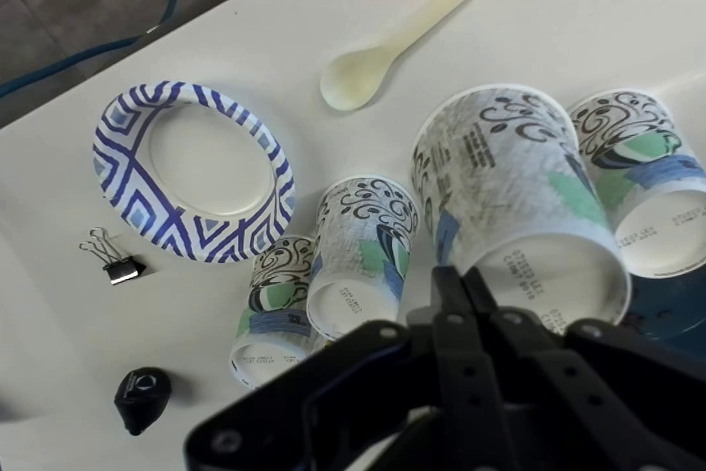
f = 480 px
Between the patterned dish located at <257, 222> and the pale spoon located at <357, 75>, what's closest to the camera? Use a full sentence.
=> Checking the patterned dish located at <257, 222> against the pale spoon located at <357, 75>, the one with less depth is the pale spoon.
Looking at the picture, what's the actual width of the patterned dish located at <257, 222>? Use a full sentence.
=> The true width of the patterned dish located at <257, 222> is 0.148 meters.
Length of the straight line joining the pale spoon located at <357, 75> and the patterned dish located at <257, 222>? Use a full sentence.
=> Going straight from the pale spoon located at <357, 75> to the patterned dish located at <257, 222> covers 0.146 meters.
